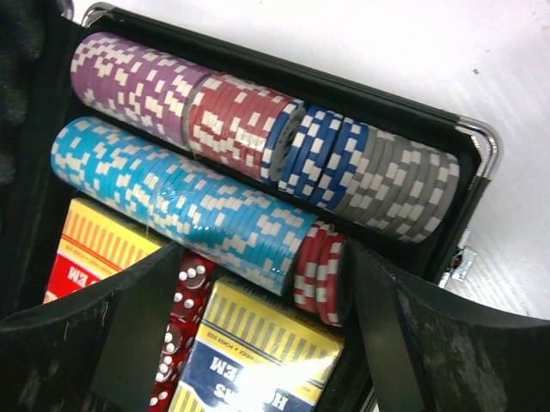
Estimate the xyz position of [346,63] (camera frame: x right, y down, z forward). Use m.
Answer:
(0.035, -0.072, 0.168)

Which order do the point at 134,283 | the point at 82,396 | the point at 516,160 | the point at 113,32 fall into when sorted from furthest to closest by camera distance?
1. the point at 113,32
2. the point at 516,160
3. the point at 134,283
4. the point at 82,396

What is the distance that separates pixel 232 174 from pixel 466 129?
0.10m

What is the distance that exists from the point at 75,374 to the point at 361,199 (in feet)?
0.33

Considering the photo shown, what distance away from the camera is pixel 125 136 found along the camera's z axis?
0.555 feet

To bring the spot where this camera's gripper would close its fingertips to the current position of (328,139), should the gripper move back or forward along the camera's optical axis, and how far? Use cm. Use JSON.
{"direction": "back", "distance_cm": 2.1}

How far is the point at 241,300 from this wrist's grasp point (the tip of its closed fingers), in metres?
0.03

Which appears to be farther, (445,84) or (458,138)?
(445,84)

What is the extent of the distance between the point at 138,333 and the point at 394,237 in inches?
3.84

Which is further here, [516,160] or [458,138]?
[516,160]

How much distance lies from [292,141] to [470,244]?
0.10 meters

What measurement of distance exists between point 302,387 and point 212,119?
0.12m

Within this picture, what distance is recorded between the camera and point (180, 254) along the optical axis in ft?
0.54

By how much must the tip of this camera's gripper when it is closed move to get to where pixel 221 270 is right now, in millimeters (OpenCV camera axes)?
(-22, 12, 18)

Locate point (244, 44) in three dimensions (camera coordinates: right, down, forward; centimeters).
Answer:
(-1.8, -9.0, 18.3)

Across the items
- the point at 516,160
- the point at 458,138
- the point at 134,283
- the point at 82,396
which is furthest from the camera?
the point at 516,160

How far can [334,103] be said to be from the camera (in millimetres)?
143

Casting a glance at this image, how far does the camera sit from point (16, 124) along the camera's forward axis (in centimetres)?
17.6

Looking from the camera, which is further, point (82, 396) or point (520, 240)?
point (520, 240)

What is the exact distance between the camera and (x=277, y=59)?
0.14 meters

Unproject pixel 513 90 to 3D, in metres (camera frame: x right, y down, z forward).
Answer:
(0.104, -0.052, 0.147)

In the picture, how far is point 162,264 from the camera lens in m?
0.13

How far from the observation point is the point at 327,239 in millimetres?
137

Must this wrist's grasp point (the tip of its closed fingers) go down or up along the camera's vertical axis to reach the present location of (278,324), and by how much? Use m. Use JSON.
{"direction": "down", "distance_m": 0.033}

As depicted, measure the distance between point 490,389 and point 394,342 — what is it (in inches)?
1.45

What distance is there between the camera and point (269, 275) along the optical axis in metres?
0.14

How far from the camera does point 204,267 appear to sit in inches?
6.73
